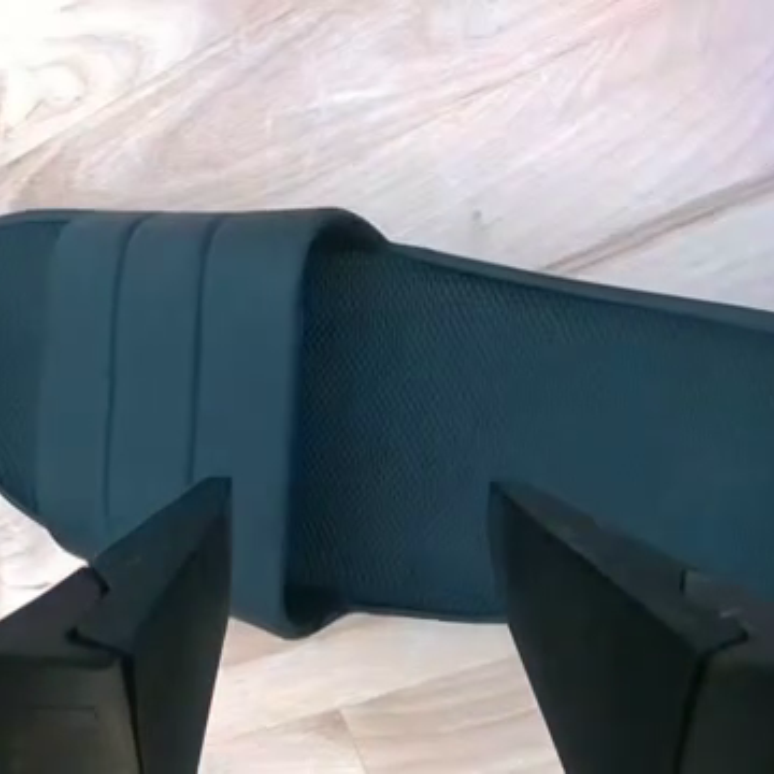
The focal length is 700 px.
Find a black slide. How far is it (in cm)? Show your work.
Location: (431, 420)
Edges: (428, 251), (431, 617)
Size in the image = sqrt((431 - 428)^2 + (617 - 251)^2) = 366 px
Real size: about 9.4 cm
Distance from the camera = focal length * real size / size in the image = 700 * 9.4 / 366 = 18.0 cm
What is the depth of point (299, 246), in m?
0.151
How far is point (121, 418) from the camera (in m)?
0.167
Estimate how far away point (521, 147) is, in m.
0.175
